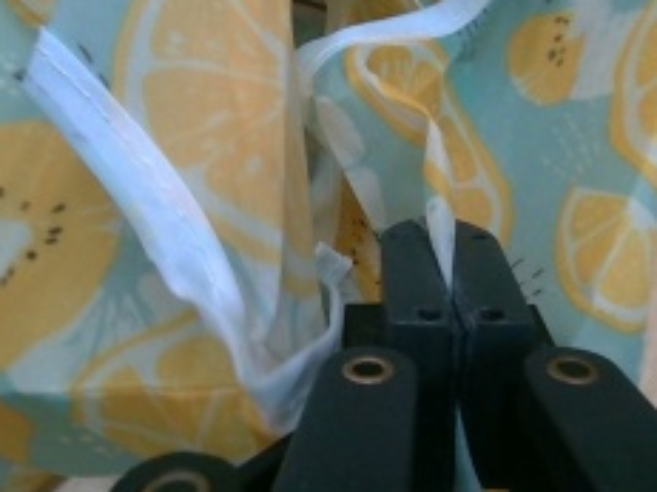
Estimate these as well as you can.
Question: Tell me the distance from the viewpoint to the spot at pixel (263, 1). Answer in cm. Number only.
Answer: 8.2

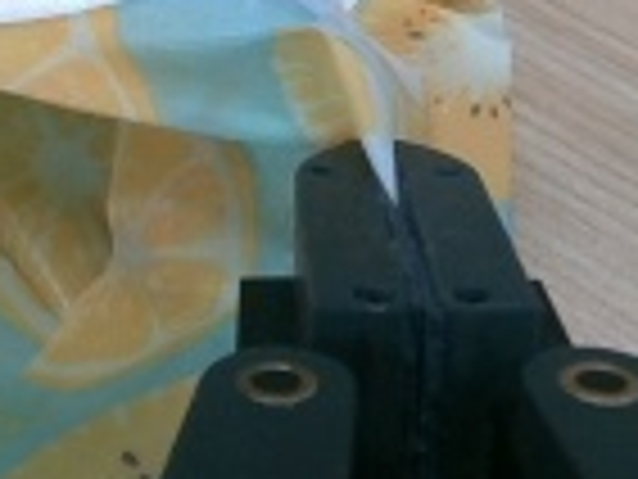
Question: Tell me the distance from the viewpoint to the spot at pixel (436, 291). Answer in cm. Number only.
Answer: 8.1

